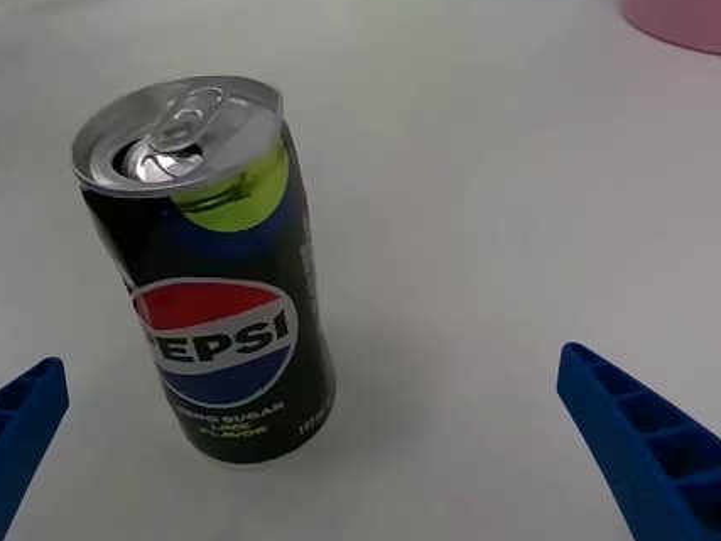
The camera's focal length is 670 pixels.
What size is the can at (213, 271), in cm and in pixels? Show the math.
Real span ≈ 11.2 cm
Edge pixels: (164, 83), (264, 461)
Span in pixels = sqrt((264 - 164)^2 + (461 - 83)^2) = 391 px
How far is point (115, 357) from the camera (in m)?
0.239
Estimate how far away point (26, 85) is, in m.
0.448
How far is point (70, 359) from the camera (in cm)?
24.1
